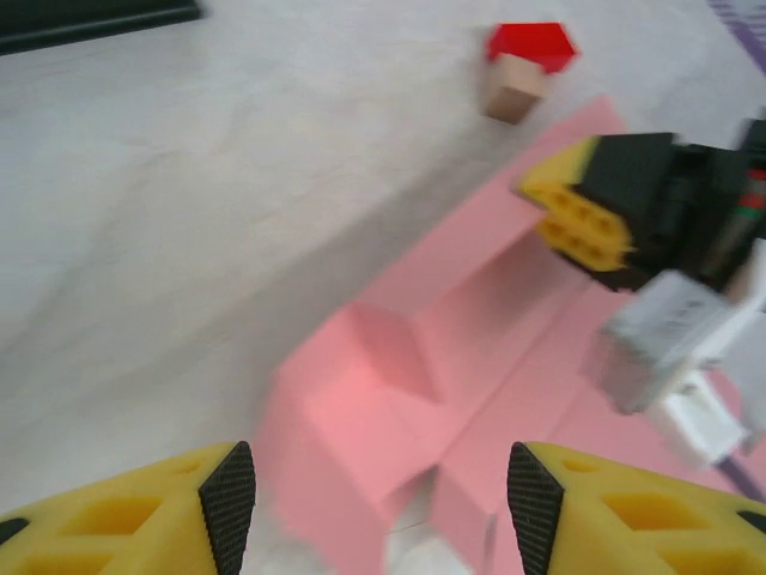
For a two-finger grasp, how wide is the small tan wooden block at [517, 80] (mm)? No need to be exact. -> 39 millimetres
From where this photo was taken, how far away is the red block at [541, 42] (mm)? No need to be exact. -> 344 millimetres
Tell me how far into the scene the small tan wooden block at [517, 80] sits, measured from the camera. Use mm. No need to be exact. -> 311 millimetres
